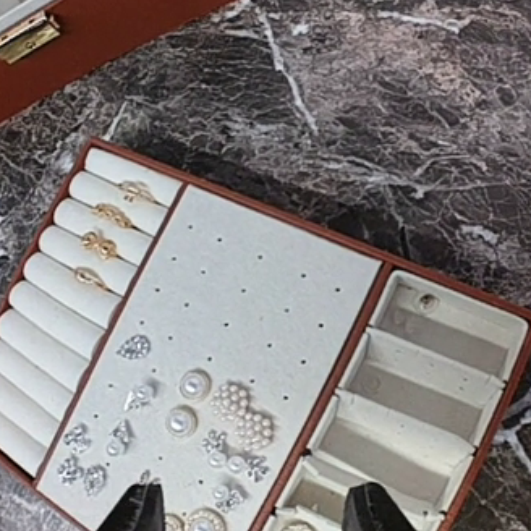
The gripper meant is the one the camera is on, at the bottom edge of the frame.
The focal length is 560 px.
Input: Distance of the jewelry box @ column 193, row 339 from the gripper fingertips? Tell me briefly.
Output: My estimate: 119 millimetres.
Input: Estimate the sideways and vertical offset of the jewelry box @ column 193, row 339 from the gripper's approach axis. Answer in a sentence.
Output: It's 23 millimetres to the left and 42 millimetres down.
